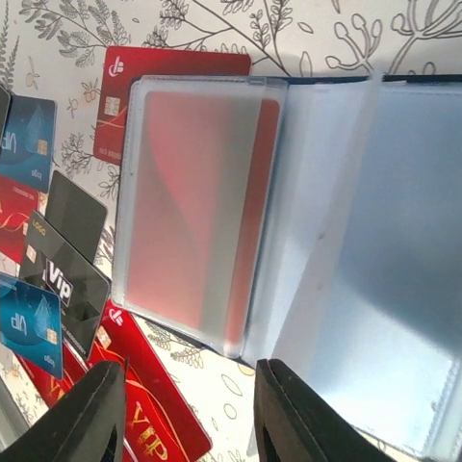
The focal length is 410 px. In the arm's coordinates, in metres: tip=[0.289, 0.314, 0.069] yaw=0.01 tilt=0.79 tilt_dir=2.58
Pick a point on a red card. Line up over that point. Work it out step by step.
Red card: pixel (132, 62)
Where the gripper would land: (300, 332)
Gap right in the picture: about -0.083 m
Gap up in the picture: about 0.109 m
Picture right, in the arm's axes = (cos(yaw), sin(yaw)) = (cos(0.01), sin(0.01)) = (1.000, 0.010)
Picture up, in the arm's axes = (-sin(yaw), cos(yaw)) = (-0.010, 1.000)
Move = gap right * picture right + gap up * picture up = -0.083 * (1.000, 0.010) + 0.109 * (-0.010, 1.000) = (-0.084, 0.108) m
New position = tip + move = (0.289, 0.314) + (-0.084, 0.108) = (0.205, 0.422) m
Length of the move = sqrt((-0.084)^2 + 0.108^2) = 0.137 m
Already lined up (within 0.02 m)? 0.137 >= 0.02, so no
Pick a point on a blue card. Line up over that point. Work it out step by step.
Blue card: pixel (24, 159)
Where the gripper would land: (300, 332)
Gap right in the picture: about -0.189 m
Gap up in the picture: about 0.076 m
Picture right, in the arm's axes = (cos(yaw), sin(yaw)) = (cos(0.01), sin(0.01)) = (1.000, 0.010)
Picture up, in the arm's axes = (-sin(yaw), cos(yaw)) = (-0.010, 1.000)
Move = gap right * picture right + gap up * picture up = -0.189 * (1.000, 0.010) + 0.076 * (-0.010, 1.000) = (-0.190, 0.074) m
New position = tip + move = (0.289, 0.314) + (-0.190, 0.074) = (0.099, 0.388) m
Length of the move = sqrt((-0.190)^2 + 0.074^2) = 0.204 m
Already lined up (within 0.02 m)? 0.204 >= 0.02, so no
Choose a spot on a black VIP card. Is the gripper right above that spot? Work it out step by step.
Black VIP card: pixel (75, 211)
Where the gripper would land: (300, 332)
Gap right in the picture: about -0.136 m
Gap up in the picture: about 0.042 m
Picture right, in the arm's axes = (cos(yaw), sin(yaw)) = (cos(0.01), sin(0.01)) = (1.000, 0.010)
Picture up, in the arm's axes = (-sin(yaw), cos(yaw)) = (-0.010, 1.000)
Move = gap right * picture right + gap up * picture up = -0.136 * (1.000, 0.010) + 0.042 * (-0.010, 1.000) = (-0.136, 0.041) m
New position = tip + move = (0.289, 0.314) + (-0.136, 0.041) = (0.153, 0.355) m
Length of the move = sqrt((-0.136)^2 + 0.041^2) = 0.142 m
Lined up (within 0.02 m)? 0.142 >= 0.02, so no
